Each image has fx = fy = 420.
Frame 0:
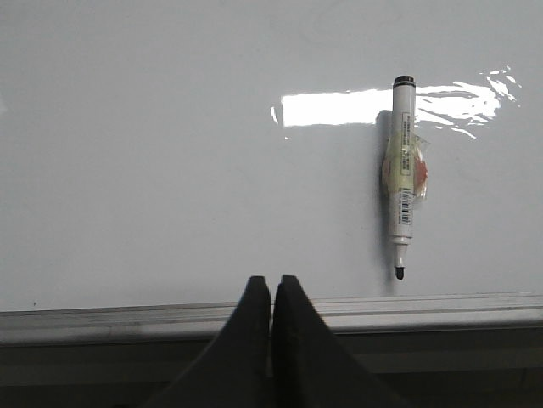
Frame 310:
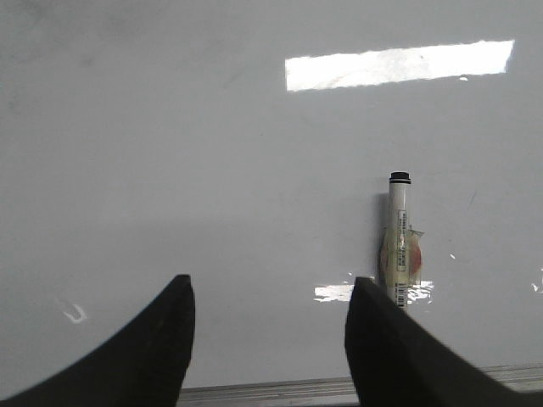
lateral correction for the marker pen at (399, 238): Right.
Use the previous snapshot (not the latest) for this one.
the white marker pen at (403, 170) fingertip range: 18.6 cm.
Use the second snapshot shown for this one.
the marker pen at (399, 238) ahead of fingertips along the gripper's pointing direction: 17.5 cm.
